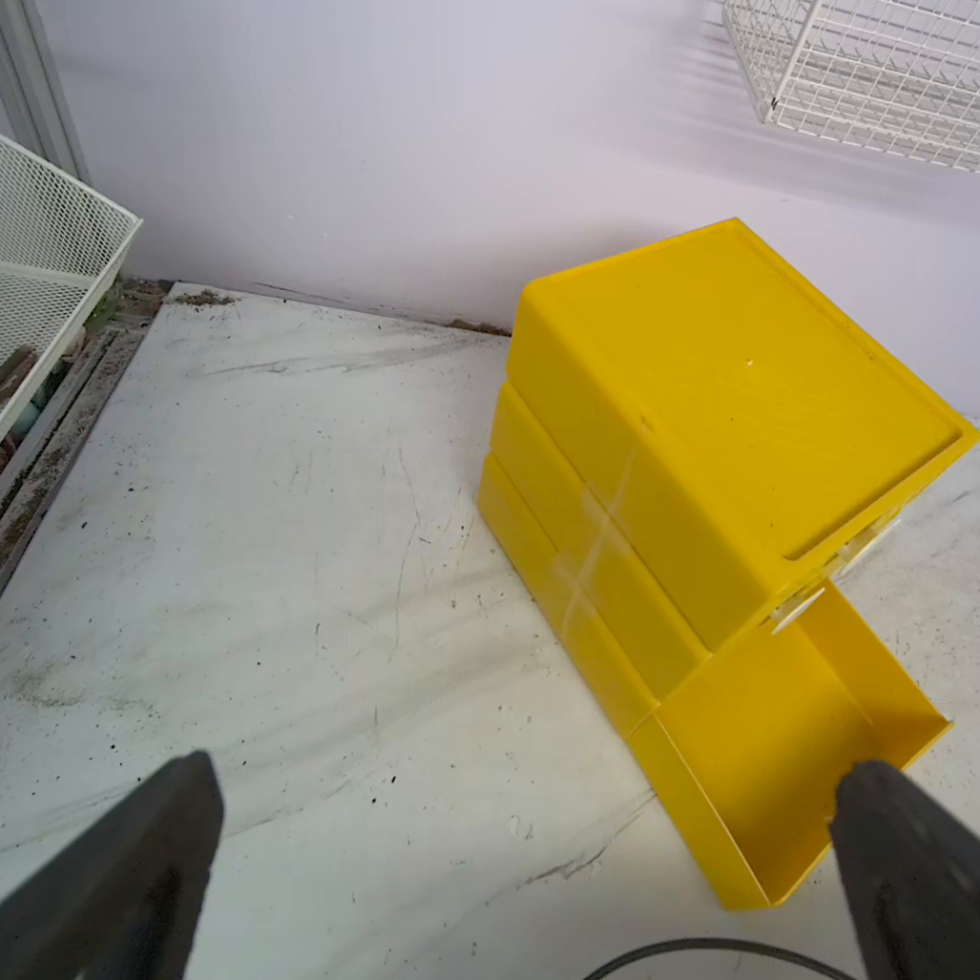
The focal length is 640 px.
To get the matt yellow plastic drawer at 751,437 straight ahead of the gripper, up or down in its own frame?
Down
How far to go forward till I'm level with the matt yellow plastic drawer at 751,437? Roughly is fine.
23 cm
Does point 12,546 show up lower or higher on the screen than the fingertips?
Higher
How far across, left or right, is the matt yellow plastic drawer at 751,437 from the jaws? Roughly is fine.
Right 11 cm
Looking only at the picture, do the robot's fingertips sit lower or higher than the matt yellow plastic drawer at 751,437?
Lower
